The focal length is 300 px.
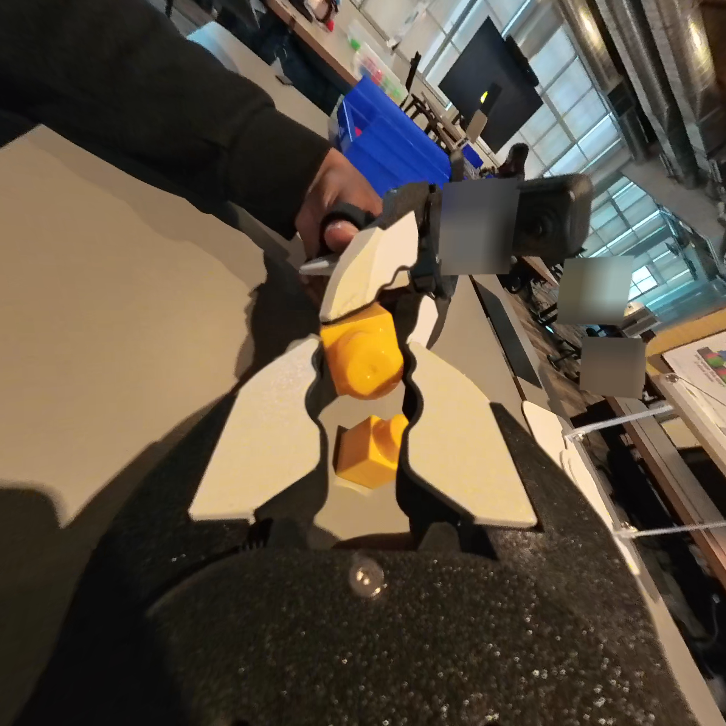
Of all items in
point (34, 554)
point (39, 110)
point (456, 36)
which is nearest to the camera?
point (34, 554)

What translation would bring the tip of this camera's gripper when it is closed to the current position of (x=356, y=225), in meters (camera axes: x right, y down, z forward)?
(-0.003, -0.072, 0.041)

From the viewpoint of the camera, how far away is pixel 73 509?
0.12 m

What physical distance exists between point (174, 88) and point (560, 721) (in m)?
0.32

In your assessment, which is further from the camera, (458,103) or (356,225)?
(458,103)

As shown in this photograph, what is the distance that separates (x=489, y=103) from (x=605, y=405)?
10.508ft

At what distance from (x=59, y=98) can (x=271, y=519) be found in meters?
0.30

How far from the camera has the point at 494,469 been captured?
0.07 metres

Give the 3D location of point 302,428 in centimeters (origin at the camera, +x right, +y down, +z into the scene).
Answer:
(-1.6, 1.7, 8.0)

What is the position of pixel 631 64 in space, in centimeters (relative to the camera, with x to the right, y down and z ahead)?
(383.9, -427.1, 435.2)

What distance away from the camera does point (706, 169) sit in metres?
4.97

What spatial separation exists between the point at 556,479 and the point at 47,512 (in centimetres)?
17.7

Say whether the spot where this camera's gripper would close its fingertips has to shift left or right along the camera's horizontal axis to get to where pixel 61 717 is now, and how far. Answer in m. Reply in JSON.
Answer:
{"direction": "left", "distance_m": 0.036}

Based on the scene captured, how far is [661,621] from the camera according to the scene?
0.38 m

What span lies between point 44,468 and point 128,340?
7.2 centimetres

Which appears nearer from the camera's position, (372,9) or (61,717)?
(61,717)

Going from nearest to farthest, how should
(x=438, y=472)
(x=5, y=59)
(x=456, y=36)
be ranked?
(x=438, y=472), (x=5, y=59), (x=456, y=36)

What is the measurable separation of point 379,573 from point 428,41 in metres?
7.22

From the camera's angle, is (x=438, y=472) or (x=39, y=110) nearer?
(x=438, y=472)

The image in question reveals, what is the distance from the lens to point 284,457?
0.07 m

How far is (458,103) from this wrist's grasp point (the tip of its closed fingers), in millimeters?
5898

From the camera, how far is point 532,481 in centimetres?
6.8

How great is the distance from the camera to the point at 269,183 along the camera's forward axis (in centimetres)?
23.8

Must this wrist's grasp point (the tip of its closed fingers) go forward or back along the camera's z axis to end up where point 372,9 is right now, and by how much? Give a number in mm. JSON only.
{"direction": "forward", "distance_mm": 4212}

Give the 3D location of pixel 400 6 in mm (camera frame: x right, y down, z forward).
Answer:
(530, -5066, 4334)

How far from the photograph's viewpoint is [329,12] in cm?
156.5

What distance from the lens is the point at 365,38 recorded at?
6.072 feet
